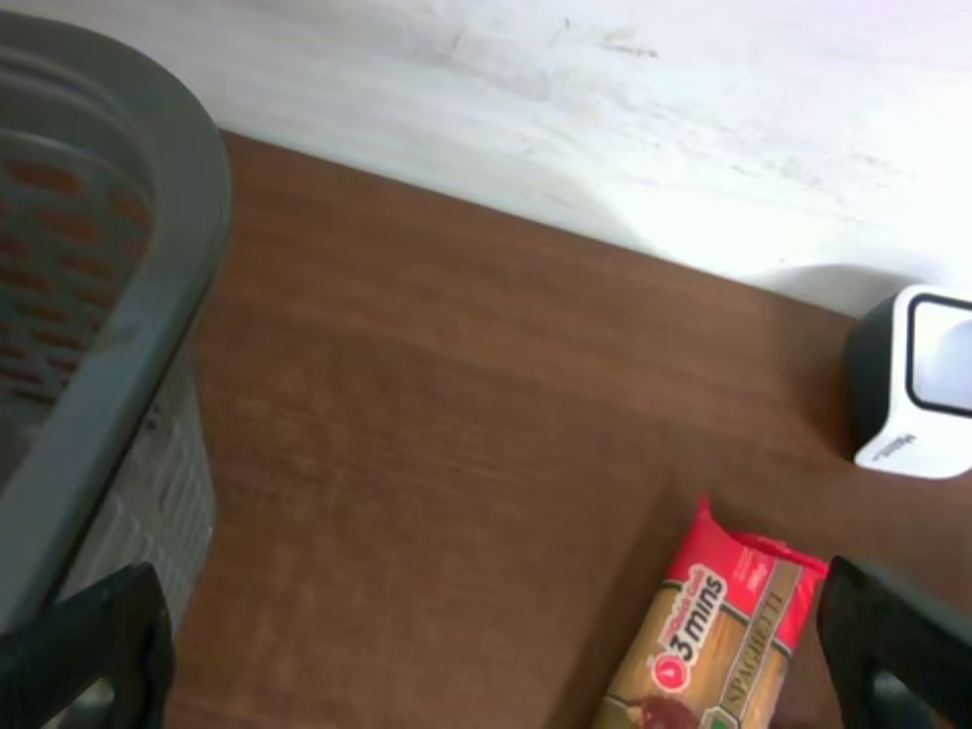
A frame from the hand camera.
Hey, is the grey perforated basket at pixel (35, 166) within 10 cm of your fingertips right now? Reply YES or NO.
NO
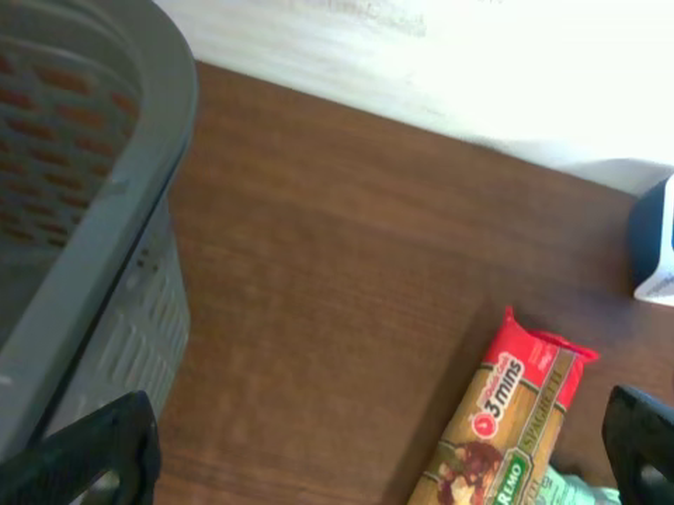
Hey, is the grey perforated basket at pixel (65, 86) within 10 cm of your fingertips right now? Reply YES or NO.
NO
